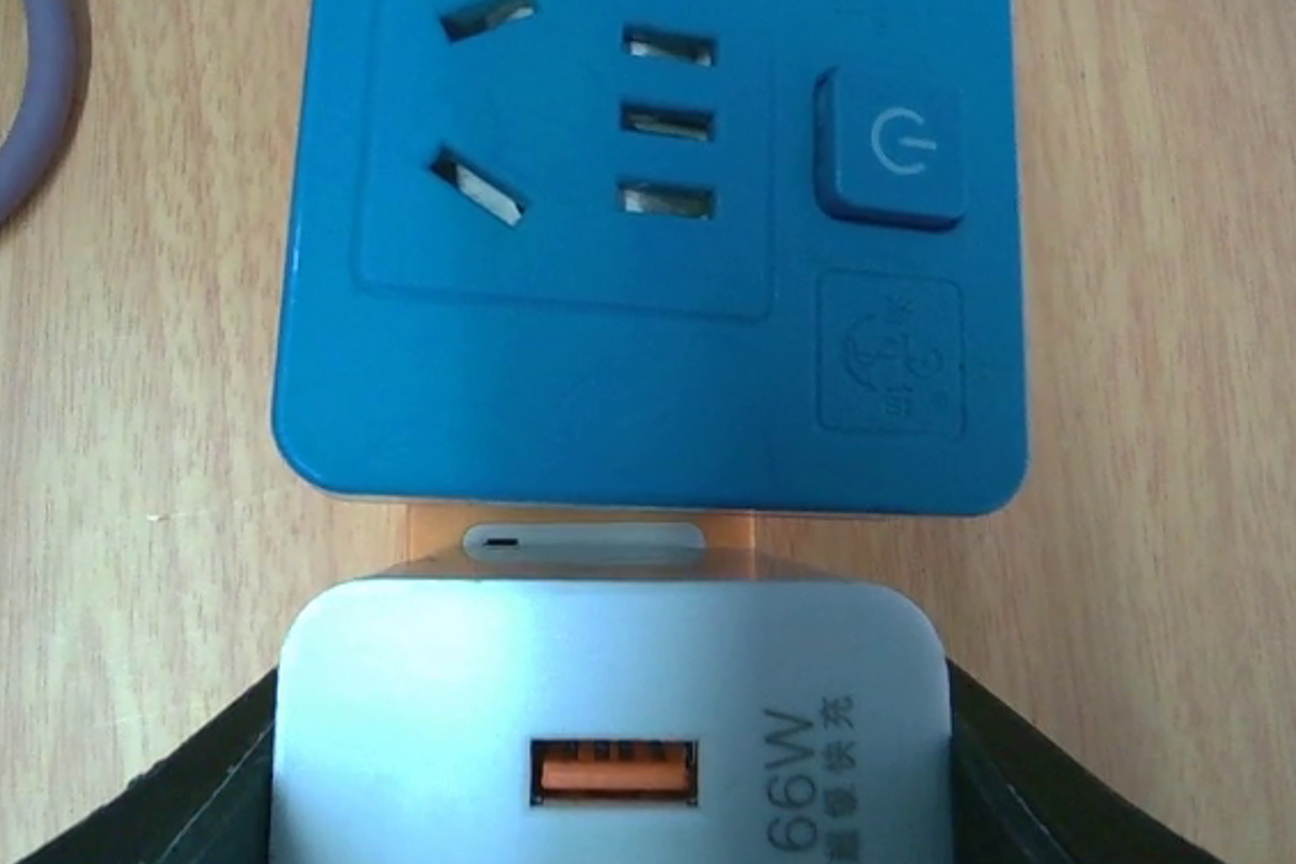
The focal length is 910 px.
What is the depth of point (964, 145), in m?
0.07
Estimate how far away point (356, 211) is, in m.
0.06
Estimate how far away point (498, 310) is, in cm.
6.4
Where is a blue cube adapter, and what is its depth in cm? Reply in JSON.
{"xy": [652, 230], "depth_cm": 6.7}
